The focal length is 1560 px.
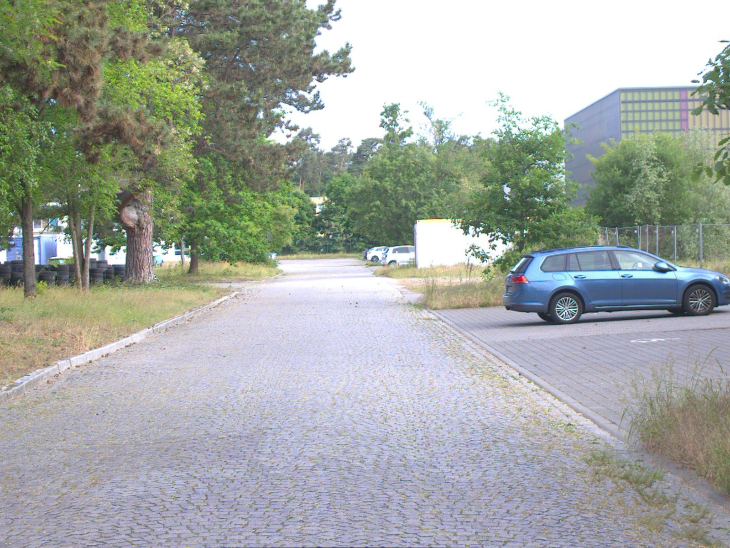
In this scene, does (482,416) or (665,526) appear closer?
(665,526)

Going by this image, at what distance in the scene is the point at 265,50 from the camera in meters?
45.3

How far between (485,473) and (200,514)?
2444mm

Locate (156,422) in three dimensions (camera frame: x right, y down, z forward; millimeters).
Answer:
(-1923, 1364, 14410)

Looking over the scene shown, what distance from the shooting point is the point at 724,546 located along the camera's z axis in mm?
8217

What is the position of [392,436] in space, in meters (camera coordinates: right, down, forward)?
(0.23, 1.33, 12.91)

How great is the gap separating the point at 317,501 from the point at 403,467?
1642mm

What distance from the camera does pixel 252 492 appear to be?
986cm

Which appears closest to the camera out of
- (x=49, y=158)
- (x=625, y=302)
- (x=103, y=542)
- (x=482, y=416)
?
(x=103, y=542)

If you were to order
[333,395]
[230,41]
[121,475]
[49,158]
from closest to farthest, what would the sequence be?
[121,475]
[333,395]
[49,158]
[230,41]

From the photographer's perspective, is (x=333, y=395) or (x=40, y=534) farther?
(x=333, y=395)

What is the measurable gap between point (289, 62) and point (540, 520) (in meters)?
38.9

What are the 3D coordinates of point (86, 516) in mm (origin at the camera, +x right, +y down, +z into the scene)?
(-1625, 1405, 9098)

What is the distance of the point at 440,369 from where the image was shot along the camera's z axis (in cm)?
2037

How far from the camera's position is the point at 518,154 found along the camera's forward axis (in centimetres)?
4183

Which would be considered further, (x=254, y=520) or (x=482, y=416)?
(x=482, y=416)

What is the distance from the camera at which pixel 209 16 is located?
1794 inches

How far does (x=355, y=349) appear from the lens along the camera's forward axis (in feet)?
80.2

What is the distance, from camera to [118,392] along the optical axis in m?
18.2

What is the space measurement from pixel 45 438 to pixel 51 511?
169 inches

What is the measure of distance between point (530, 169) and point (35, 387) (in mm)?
24713

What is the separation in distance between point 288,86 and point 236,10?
2754 mm

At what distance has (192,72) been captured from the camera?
141ft
